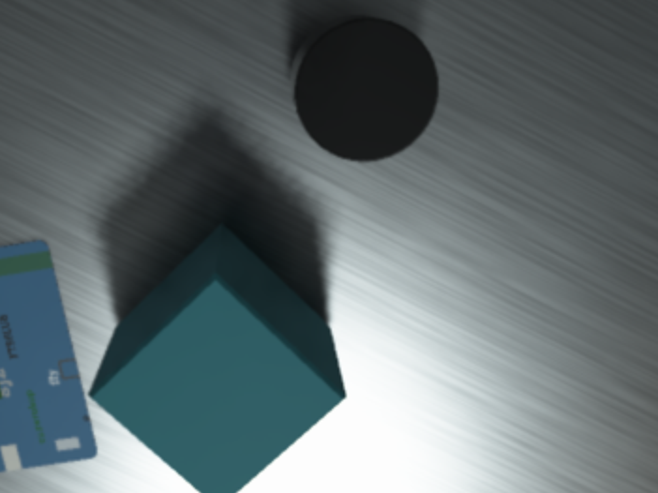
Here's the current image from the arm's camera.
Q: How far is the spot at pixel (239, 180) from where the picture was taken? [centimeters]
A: 28
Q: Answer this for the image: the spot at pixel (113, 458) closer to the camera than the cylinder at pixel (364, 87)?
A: nope
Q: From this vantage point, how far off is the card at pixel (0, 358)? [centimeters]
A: 29
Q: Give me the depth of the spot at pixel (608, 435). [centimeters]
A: 32
